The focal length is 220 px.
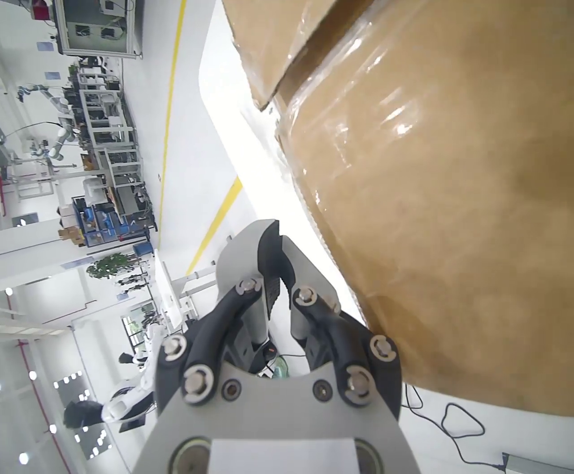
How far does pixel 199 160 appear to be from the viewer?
2.008 m

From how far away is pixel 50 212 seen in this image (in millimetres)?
4815

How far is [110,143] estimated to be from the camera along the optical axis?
3.759m

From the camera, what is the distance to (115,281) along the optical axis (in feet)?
21.706

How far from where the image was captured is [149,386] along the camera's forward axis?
4.276 ft

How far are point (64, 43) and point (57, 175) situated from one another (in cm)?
282.5

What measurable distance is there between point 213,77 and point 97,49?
3.259m

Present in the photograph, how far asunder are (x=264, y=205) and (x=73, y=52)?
3534 millimetres

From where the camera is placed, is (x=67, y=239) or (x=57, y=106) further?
(x=67, y=239)

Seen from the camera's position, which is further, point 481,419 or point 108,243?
point 108,243

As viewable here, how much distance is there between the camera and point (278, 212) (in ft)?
1.254

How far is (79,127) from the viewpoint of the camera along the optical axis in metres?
3.510

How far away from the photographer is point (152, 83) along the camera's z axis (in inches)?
96.08

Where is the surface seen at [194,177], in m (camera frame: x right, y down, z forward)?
(-0.883, -0.644, 2.231)

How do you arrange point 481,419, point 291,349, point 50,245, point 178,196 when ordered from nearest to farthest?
point 481,419 < point 291,349 < point 178,196 < point 50,245

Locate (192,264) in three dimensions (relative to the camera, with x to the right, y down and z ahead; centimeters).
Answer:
(-132.3, 39.1, 326.6)

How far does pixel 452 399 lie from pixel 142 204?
5429 millimetres

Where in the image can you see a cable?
(457,422)
